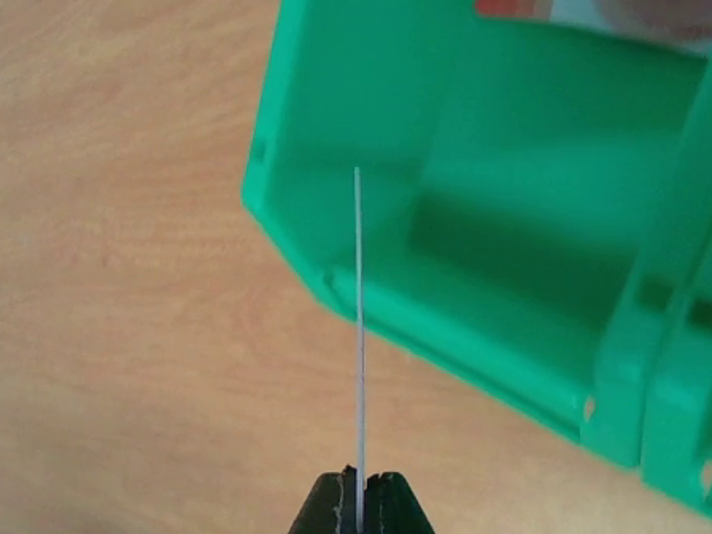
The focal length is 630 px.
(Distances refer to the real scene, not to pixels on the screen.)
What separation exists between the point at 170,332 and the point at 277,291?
0.294ft

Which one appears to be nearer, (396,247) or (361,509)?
(361,509)

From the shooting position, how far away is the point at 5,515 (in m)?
0.51

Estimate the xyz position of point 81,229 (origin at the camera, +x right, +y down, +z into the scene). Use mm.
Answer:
(-175, -24, 398)

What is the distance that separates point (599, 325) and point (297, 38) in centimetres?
12.5

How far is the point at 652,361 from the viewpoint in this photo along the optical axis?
0.12 metres

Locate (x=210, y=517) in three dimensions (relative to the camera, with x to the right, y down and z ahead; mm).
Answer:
(-78, 135, 333)

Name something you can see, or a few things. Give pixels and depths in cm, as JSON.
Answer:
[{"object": "card", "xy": [358, 304], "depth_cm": 14.4}]

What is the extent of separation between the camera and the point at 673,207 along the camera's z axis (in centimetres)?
11.3

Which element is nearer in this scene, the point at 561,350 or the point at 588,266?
the point at 561,350

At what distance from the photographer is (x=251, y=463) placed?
0.31 meters

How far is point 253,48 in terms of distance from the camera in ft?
0.95

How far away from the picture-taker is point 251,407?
1.007 ft

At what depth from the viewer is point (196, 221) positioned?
1.068 ft

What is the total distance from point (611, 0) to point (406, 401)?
0.515 feet

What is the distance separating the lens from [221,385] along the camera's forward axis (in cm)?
32.0

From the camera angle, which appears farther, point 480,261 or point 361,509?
point 480,261

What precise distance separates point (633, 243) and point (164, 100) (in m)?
0.25
